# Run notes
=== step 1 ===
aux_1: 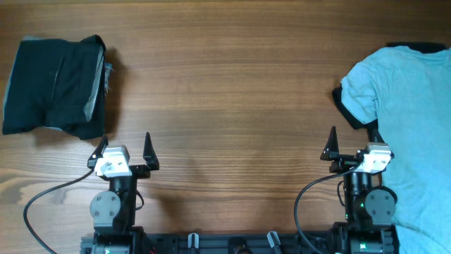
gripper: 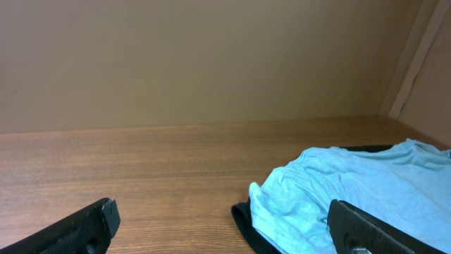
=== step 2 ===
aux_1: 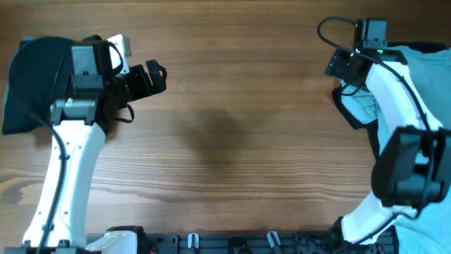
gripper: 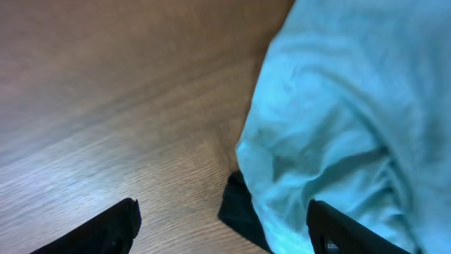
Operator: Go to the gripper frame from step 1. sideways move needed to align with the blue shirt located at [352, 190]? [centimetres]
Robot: right by 21.0 centimetres
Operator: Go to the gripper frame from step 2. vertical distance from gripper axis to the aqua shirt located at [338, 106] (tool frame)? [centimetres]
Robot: up by 1.0 centimetres
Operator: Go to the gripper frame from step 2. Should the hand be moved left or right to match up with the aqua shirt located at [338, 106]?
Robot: right
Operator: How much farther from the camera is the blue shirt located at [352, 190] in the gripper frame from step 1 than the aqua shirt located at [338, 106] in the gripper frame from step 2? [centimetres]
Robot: 19.1 centimetres
